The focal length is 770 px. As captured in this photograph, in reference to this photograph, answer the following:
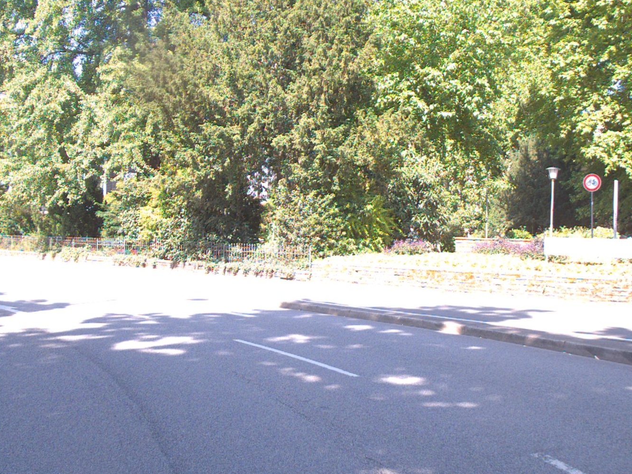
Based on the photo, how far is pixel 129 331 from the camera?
11.1m

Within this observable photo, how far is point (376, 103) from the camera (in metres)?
27.8

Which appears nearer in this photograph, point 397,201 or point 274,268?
point 274,268

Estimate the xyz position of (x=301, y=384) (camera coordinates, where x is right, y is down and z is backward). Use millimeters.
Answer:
(-150, 1392, -7595)

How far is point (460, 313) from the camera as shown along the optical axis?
1358 cm

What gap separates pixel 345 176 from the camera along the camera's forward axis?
77.3 feet

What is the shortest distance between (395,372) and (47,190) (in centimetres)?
2710

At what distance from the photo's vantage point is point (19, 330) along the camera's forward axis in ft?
36.9

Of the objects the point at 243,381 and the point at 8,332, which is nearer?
the point at 243,381

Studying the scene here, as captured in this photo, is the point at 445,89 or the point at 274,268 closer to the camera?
the point at 274,268

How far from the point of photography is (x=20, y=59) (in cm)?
3214

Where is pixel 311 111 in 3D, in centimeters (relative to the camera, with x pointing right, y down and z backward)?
(-16, -359, -2294)

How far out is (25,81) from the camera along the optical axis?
30850 mm

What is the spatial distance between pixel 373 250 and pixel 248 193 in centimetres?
523

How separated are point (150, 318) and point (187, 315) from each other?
30.7 inches

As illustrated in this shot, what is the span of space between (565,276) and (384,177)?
8.59 m

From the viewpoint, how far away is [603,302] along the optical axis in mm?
16240

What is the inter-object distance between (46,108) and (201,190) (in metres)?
9.15

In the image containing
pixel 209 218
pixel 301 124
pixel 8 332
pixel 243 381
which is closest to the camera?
pixel 243 381

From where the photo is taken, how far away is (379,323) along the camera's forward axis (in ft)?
42.7

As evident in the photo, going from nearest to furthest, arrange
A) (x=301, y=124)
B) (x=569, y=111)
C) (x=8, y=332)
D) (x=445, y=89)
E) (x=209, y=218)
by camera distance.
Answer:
(x=8, y=332) < (x=301, y=124) < (x=209, y=218) < (x=445, y=89) < (x=569, y=111)

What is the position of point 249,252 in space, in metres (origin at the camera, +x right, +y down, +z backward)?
(-2.24, 0.51, -25.76)

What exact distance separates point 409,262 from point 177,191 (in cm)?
1094
